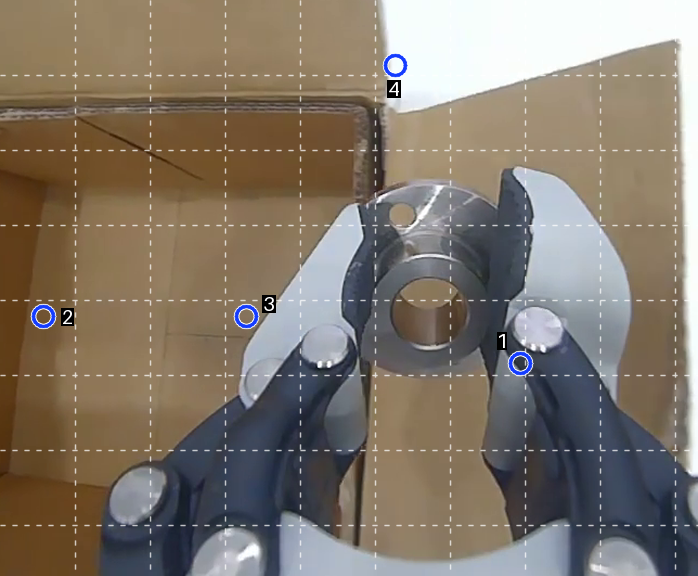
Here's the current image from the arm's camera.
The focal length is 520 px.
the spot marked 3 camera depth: 0.401 meters.
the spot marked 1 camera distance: 0.078 meters.
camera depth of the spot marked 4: 0.380 meters.
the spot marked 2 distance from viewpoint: 0.437 meters.
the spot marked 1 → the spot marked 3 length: 0.338 meters.
